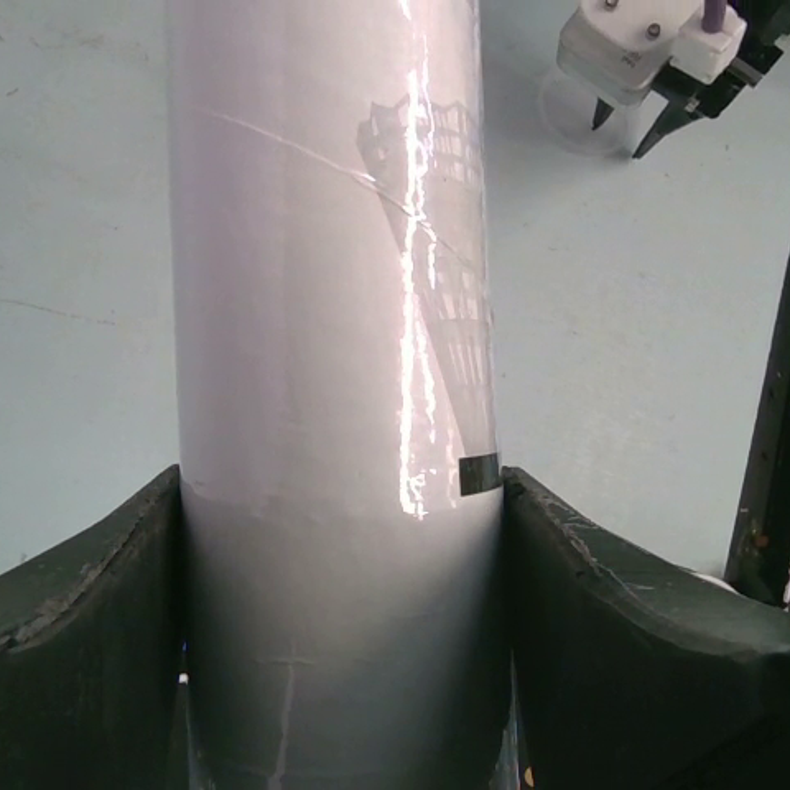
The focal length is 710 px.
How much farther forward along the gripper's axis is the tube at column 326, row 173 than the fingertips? 0.5 inches.
